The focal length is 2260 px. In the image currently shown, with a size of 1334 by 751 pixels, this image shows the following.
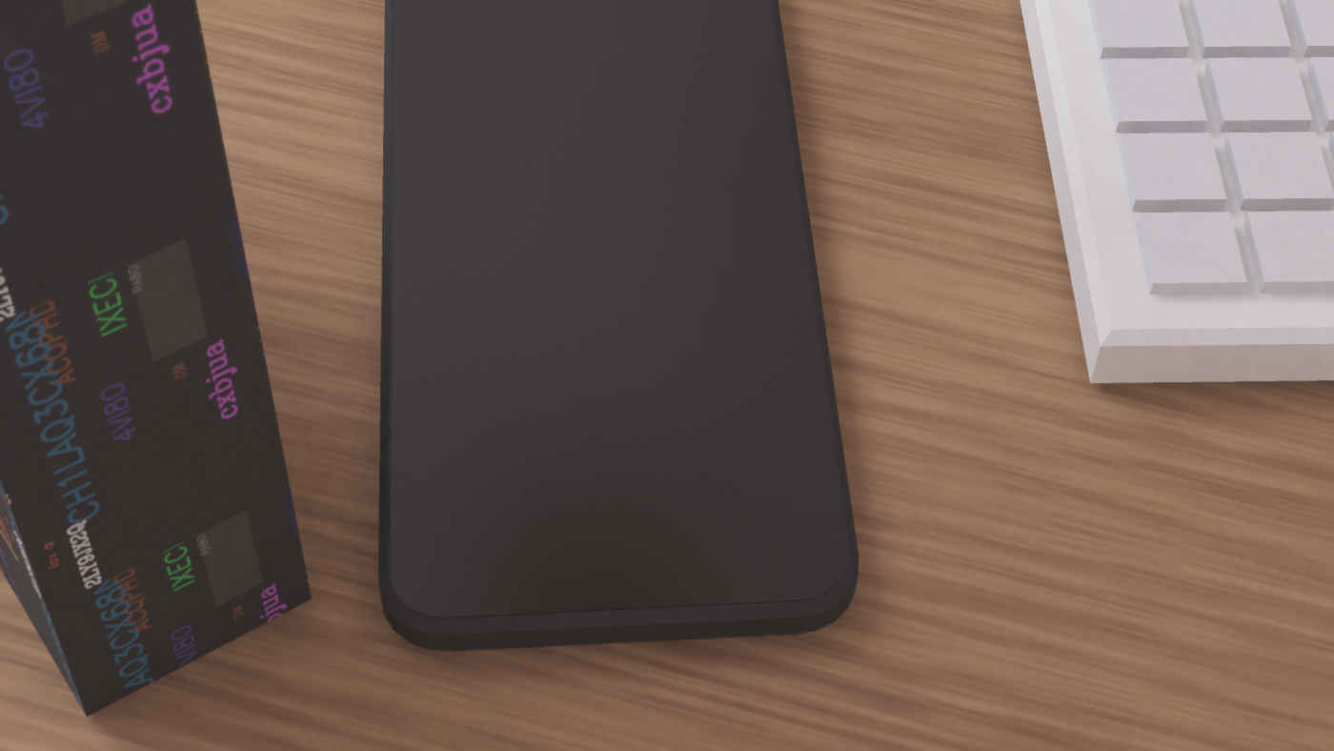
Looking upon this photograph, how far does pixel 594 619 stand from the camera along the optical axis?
349 millimetres

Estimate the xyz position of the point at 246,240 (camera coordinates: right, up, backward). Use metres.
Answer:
(-0.075, 0.024, -0.405)

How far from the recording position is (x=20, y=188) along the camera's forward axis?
0.861 ft

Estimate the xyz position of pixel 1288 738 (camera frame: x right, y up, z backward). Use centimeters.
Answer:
(9.5, -5.6, -34.7)

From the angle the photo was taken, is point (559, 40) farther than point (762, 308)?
Yes

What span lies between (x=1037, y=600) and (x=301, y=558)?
11.6 cm

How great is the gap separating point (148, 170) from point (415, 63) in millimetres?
154

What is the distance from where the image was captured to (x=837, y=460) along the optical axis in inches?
14.47

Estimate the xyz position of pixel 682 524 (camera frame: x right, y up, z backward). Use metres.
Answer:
(0.002, -0.024, -0.359)

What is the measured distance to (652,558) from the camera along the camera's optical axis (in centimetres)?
35.5

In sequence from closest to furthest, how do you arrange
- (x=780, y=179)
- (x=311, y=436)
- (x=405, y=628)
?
(x=405, y=628)
(x=311, y=436)
(x=780, y=179)

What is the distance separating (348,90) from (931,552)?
147 mm

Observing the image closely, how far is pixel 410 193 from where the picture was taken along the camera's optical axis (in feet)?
1.318

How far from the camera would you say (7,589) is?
0.359 meters

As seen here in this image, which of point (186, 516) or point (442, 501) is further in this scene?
point (442, 501)

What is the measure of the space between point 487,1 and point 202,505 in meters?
0.145

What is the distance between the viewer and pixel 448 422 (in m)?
0.371

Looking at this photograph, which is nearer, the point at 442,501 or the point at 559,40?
the point at 442,501

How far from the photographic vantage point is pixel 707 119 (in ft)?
1.360

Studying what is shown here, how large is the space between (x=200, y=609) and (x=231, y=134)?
11.3 cm

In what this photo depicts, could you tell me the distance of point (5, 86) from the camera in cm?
25.1

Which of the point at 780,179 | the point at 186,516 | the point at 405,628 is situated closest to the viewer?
the point at 186,516

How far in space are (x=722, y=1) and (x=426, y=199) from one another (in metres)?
0.075
